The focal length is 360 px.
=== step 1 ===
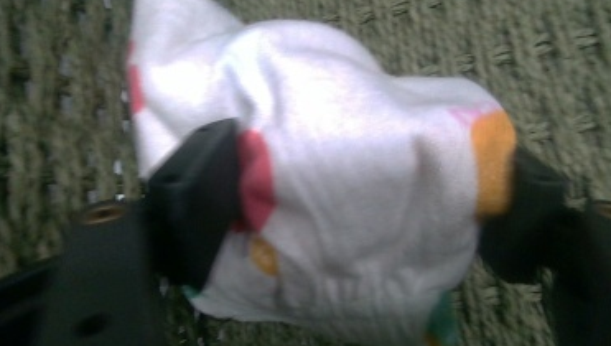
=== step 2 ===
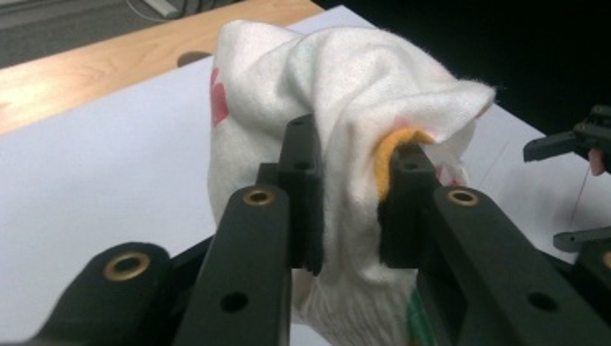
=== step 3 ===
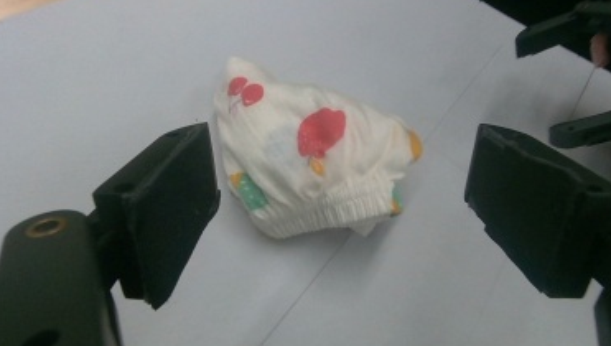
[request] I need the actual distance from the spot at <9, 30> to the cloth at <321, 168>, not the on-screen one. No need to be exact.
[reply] approx 10 inches
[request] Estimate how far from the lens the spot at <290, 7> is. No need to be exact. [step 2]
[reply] The camera is 22 inches from the spot at <290, 7>.
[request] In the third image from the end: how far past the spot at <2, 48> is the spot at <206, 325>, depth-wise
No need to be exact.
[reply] The gap is 2 inches.
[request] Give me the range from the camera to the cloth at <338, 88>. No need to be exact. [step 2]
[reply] Somewhere near 4 inches.
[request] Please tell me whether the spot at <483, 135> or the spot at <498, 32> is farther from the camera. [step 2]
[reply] Probably the spot at <498, 32>.
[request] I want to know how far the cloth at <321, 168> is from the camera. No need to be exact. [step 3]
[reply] It's 8 inches away.
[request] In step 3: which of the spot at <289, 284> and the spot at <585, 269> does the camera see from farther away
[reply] Farther: the spot at <289, 284>
